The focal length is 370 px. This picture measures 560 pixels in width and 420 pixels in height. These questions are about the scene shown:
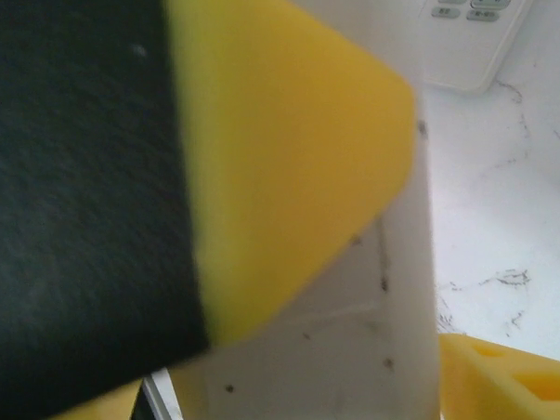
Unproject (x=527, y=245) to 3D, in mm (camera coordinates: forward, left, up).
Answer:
(176, -121, -17)

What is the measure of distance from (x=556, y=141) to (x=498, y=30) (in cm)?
6.4

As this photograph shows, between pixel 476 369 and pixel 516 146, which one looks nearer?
pixel 476 369

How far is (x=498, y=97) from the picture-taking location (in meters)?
0.193

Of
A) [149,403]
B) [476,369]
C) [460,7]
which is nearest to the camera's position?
[476,369]

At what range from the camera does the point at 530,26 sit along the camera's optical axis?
0.616 ft

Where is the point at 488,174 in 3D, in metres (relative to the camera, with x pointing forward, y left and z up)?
(0.191, -0.110, 0.019)

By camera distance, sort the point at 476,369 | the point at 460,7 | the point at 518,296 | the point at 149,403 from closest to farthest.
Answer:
the point at 476,369 < the point at 518,296 < the point at 460,7 < the point at 149,403

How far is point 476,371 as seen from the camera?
69mm

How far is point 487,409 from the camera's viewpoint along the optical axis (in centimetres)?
6.5

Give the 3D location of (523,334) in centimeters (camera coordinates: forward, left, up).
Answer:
(17.1, -11.6, -6.0)

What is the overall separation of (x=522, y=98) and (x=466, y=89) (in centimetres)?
2.7

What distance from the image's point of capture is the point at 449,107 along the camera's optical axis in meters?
0.209

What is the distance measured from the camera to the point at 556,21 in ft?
0.593

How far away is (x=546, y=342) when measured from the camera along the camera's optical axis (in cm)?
16.5

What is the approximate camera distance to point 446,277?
19.7 cm

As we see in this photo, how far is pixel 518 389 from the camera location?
2.47 inches

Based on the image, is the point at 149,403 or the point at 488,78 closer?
the point at 488,78

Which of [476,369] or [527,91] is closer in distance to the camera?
[476,369]

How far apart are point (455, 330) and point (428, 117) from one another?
0.122 m

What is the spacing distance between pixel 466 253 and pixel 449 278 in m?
0.016

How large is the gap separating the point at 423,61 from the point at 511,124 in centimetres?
6.0

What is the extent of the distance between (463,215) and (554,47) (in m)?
0.093
